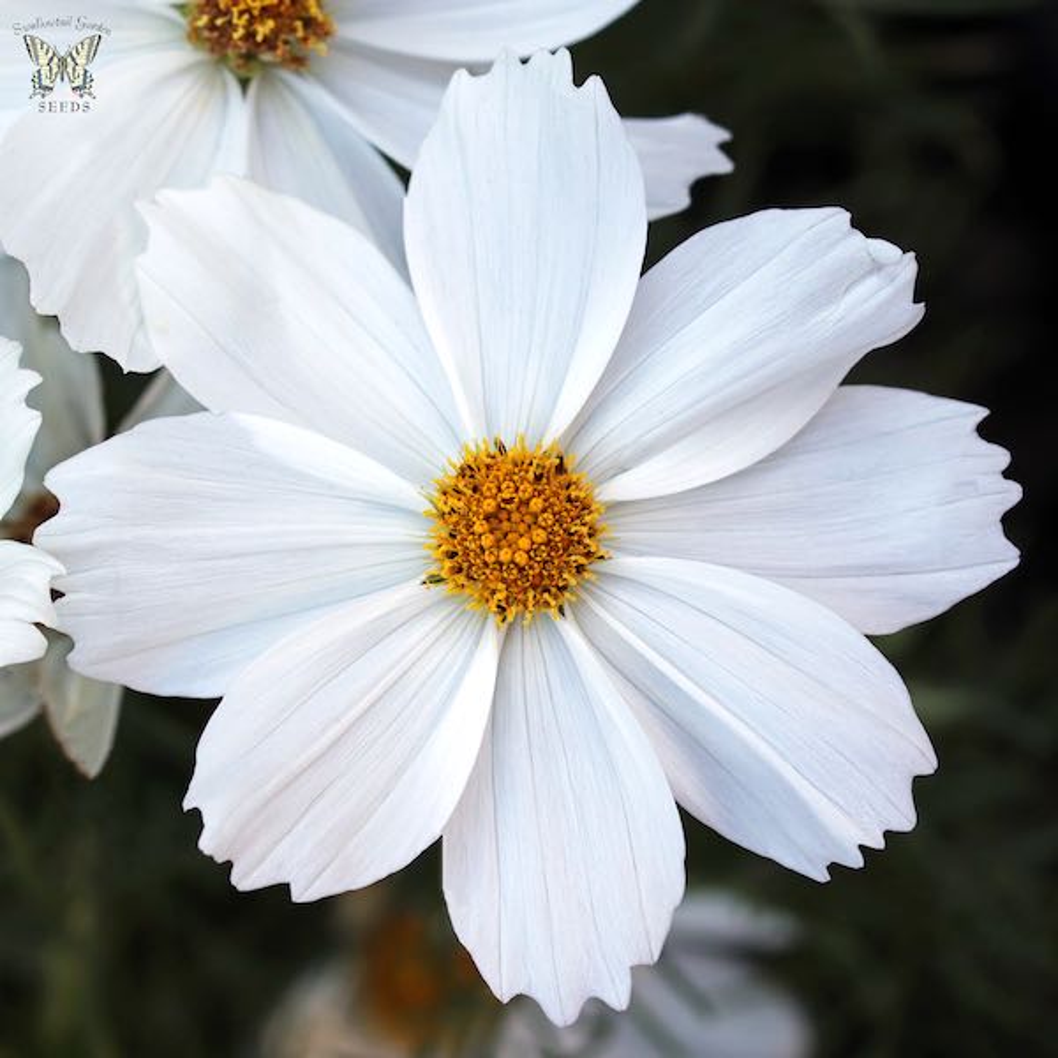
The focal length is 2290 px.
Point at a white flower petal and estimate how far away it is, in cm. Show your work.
Pixel: (854, 510)
Edges: (614, 531), (1020, 492)
Span in pixels = sqrt((1020 - 614)^2 + (531 - 492)^2) = 408 px
Physical span: about 3.2 cm
Distance from the camera = focal length * physical span / span in pixels = 2290 * 3.2 / 408 = 18.0 cm
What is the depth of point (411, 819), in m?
0.176
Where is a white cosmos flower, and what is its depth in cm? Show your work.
Pixel: (522, 528)
Edges: (57, 471), (995, 577)
Span in pixels = sqrt((995 - 57)^2 + (577 - 471)^2) = 944 px
Physical span: about 7.4 cm
Distance from the camera = focal length * physical span / span in pixels = 2290 * 7.4 / 944 = 18.0 cm
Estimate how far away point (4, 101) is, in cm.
18.2
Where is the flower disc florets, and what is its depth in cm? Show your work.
Pixel: (514, 529)
Edges: (484, 441), (543, 610)
Span in pixels = sqrt((543 - 484)^2 + (610 - 441)^2) = 179 px
Physical span: about 1.4 cm
Distance from the camera = focal length * physical span / span in pixels = 2290 * 1.4 / 179 = 17.9 cm
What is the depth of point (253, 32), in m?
0.186
